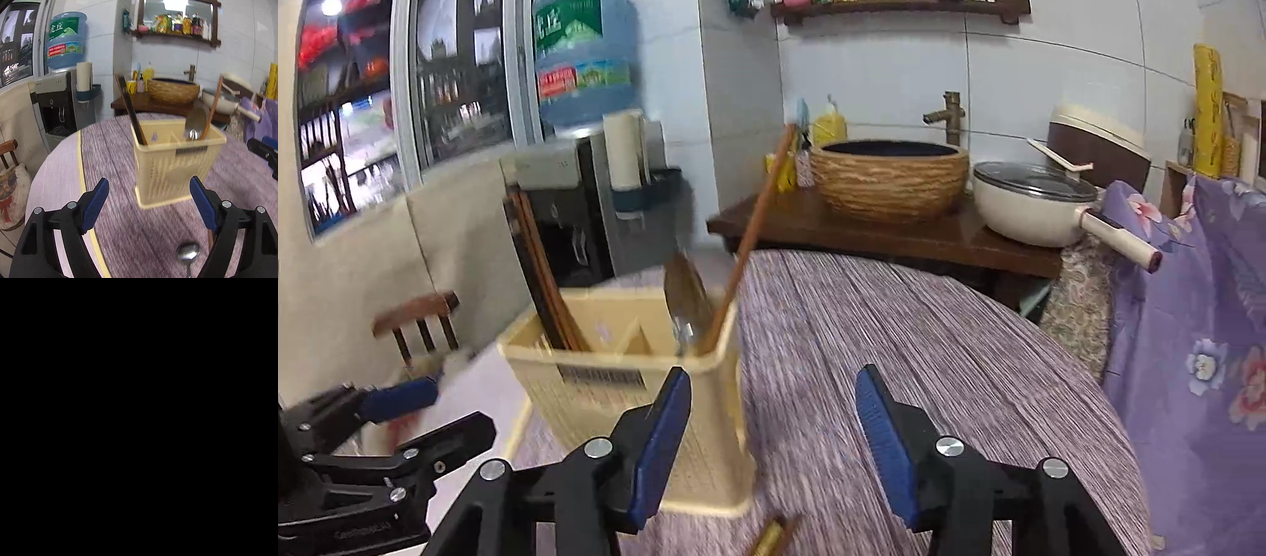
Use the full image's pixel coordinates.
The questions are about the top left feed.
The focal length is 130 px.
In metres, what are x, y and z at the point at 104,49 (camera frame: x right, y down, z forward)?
(-0.238, -0.591, 0.695)

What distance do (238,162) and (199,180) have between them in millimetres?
374

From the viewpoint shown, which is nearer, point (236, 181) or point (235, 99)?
point (236, 181)

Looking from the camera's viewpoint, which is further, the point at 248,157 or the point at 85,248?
the point at 248,157

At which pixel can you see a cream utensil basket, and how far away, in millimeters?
[176, 162], 173 millimeters

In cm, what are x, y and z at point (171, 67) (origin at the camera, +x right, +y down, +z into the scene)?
(27.6, -63.5, 101.4)

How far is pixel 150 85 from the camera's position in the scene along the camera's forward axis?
0.81 meters

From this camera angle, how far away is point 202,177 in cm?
21.5

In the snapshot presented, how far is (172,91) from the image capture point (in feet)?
2.40

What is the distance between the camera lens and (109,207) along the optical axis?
0.770 ft

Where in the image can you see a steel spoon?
(187,255)

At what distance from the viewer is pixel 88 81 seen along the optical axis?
64.2 cm

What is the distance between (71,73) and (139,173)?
0.68 metres

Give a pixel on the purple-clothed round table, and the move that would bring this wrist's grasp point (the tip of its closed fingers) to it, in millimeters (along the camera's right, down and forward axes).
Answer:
(110, 162), offset (-88, 24, 221)

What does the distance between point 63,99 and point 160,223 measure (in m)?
0.74

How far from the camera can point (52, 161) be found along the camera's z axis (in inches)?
13.24

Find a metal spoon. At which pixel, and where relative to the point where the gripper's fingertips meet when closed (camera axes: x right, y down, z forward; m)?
(194, 124), offset (0.086, -0.066, 0.082)

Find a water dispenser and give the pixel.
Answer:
[63,102]

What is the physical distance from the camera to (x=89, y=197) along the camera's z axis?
0.08 metres

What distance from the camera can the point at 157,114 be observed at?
0.64 m

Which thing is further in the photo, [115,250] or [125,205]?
[125,205]

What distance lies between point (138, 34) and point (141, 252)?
1311 mm

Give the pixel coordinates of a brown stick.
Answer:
(212,107)
